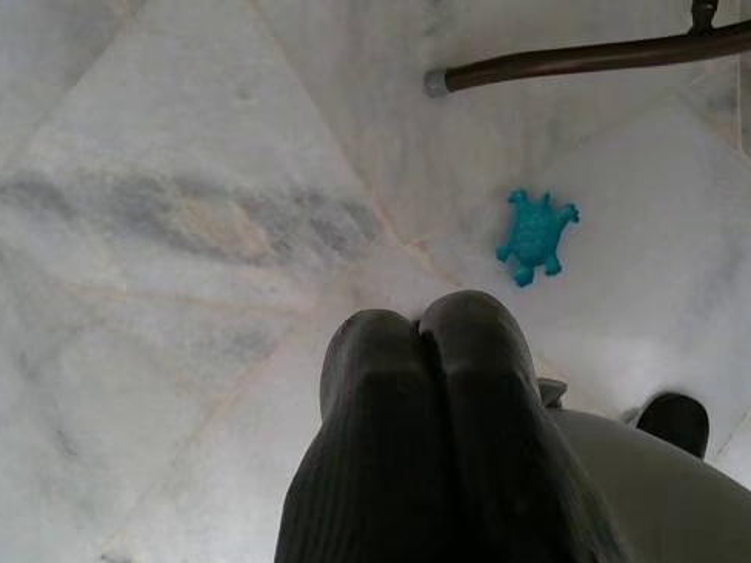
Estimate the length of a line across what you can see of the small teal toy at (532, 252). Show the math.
Actual span ≈ 9.8 cm
Endpoints: (525, 286), (547, 193)
Apparent span = √((547 − 525)² + (286 − 193)²) = 96 px
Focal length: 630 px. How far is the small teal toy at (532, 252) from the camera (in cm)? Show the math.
Distance from the camera = focal length × actual span / apparent span = 630 × 9.8 / 96 = 64.3 cm
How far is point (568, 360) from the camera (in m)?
0.639
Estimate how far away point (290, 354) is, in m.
0.650
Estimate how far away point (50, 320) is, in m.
0.652
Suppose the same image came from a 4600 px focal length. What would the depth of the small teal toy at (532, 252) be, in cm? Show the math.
Distance from the camera = focal length × actual span / apparent span = 4600 × 9.8 / 96 = 469.6 cm
